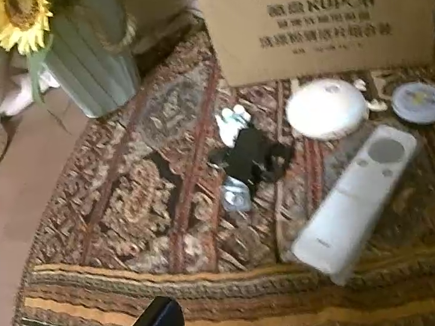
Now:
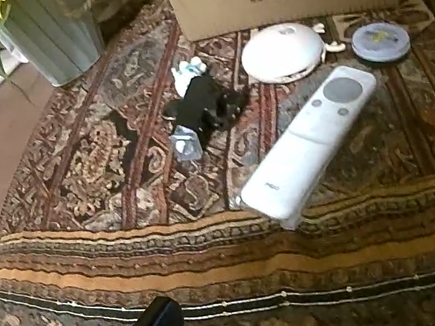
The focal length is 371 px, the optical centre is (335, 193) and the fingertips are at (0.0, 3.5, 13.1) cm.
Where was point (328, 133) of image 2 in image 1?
[374, 193]
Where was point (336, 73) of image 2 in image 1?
[379, 132]
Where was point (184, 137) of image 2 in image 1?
[234, 189]
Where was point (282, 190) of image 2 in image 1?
[332, 247]
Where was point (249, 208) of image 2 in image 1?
[301, 262]
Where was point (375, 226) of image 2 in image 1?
[418, 282]
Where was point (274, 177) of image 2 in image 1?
[324, 234]
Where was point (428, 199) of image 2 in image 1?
out of view
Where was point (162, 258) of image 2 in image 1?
[213, 304]
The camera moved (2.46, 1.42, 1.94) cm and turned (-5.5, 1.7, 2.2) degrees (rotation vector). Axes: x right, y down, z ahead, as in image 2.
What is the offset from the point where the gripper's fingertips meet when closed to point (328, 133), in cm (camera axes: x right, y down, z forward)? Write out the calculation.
Match in image 1: (374, 193)
Lens distortion: small
With the camera's turn undone = (374, 193) rotated by (5.5, -1.7, -2.2) degrees = (362, 156)
Disparity in x = 362 − 328 = 34 px
Pixels from centre = 362 − 335 = 27 px
Depth = (focal length × move right − pixels from centre × move ahead) / disparity = (371 × 2.46 − 27 × 1.94) / 34 = (912.66 − 52.38) / 34 = 860.28 / 34 = 25.3 cm
Right of the camera = (x − centre x) × depth / focal length = (328 − 335) × 25.3 / 371 = -0.5 cm
Down from the camera = (y − centre y) × depth / focal length = (133 − 193) × 25.3 / 371 = -4.1 cm
Offset = (right, down, depth) − fingertips = (-0.5, -4.1, 25.3) − (0.0, 3.5, 13.1) = (-0.5, -7.6, 12.2) cm
Between the fingers? no
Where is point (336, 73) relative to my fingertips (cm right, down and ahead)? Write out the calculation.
Match in image 1: (379, 132)
Lens distortion: small
With the camera's turn undone = (379, 132) rotated by (5.5, -1.7, -2.2) degrees = (366, 93)
Disparity in x = 366 − 336 = 30 px
Pixels from centre = 366 − 335 = 31 px
Depth = (focal length × move right − pixels from centre × move ahead) / disparity = (371 × 2.46 − 31 × 1.94) / 30 = (912.66 − 60.14) / 30 = 852.52 / 30 = 28.4 cm
Right of the camera ≈ 0.1 cm
Down from the camera ≈ -9.6 cm
Offset = (right, down, depth) − fingertips = (0.1, -9.6, 28.4) − (0.0, 3.5, 13.1) = (0.1, -13.1, 15.3) cm
Between the fingers? no
